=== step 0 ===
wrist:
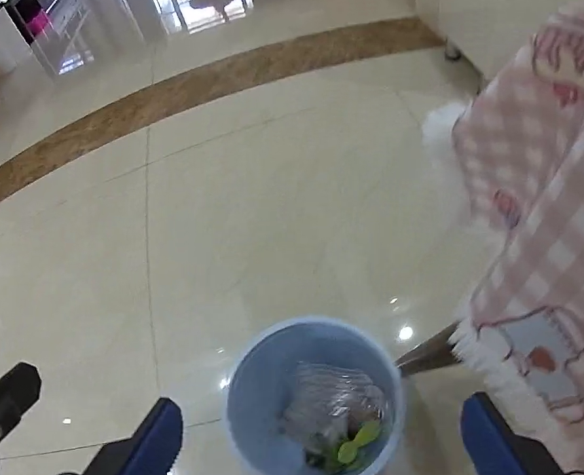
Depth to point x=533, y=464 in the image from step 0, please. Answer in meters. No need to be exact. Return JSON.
{"value_m": 0.07}
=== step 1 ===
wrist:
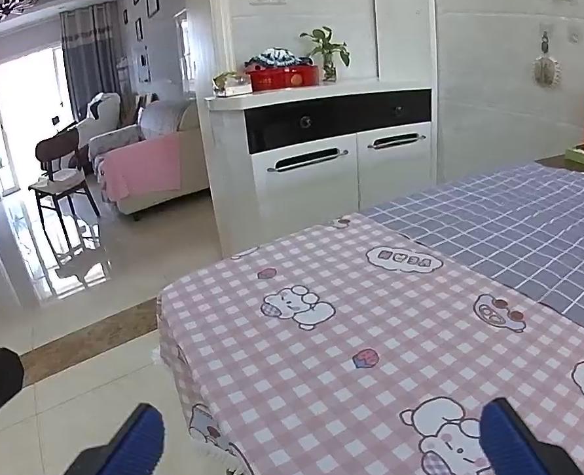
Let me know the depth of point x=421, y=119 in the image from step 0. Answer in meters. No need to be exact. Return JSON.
{"value_m": 1.07}
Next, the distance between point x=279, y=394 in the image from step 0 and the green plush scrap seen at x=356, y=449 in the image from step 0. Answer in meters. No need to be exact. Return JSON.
{"value_m": 0.16}
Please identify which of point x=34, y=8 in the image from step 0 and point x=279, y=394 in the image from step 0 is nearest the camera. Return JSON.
{"value": "point x=279, y=394 in the image from step 0"}
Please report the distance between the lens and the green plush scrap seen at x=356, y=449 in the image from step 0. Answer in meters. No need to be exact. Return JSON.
{"value_m": 0.61}
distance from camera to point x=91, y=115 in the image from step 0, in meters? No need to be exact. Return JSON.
{"value_m": 1.43}
